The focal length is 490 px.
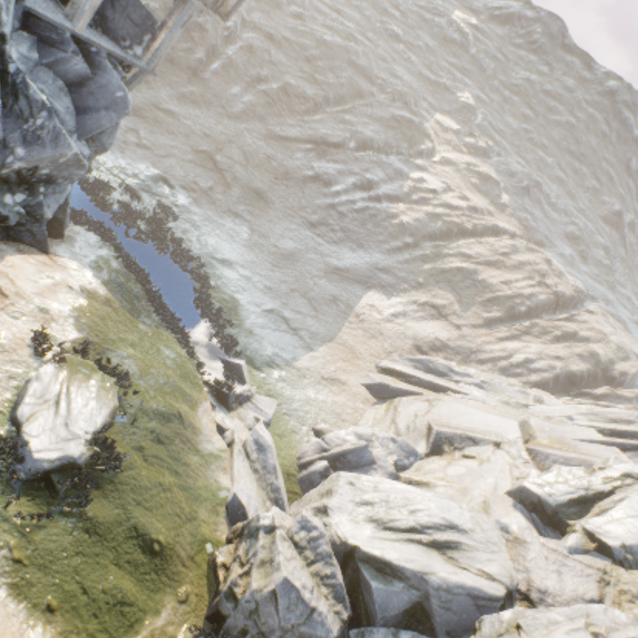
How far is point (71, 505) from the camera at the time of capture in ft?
34.6

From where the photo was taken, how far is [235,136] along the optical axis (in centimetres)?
3555

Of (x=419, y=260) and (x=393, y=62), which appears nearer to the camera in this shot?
(x=419, y=260)

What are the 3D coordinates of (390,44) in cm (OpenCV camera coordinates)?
(942, -3607, 6460)

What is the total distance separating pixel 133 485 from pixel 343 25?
59.0 metres

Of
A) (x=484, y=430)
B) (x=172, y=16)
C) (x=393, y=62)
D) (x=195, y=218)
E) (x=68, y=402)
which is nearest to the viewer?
(x=68, y=402)

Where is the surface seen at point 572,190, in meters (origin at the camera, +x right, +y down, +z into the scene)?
(40.54, -20.44, 78.29)

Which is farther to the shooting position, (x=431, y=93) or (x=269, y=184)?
(x=431, y=93)

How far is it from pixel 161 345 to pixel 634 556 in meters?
16.6

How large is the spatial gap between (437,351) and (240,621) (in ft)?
77.7

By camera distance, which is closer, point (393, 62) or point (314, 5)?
point (314, 5)

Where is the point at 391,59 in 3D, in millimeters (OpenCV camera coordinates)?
(9058, -32044, 60812)

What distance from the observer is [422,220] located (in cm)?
4151

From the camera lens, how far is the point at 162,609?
427 inches

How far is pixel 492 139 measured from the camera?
67475 mm

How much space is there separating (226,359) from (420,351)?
14.8 meters

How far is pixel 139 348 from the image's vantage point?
16470 millimetres

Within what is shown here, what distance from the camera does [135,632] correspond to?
32.9 ft

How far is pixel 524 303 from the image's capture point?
40.1 metres

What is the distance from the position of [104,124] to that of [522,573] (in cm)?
1992

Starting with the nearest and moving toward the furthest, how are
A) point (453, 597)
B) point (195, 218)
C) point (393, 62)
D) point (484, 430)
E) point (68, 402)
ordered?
point (68, 402)
point (453, 597)
point (484, 430)
point (195, 218)
point (393, 62)

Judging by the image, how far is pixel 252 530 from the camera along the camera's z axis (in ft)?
42.3

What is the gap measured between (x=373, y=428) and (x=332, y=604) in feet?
34.5
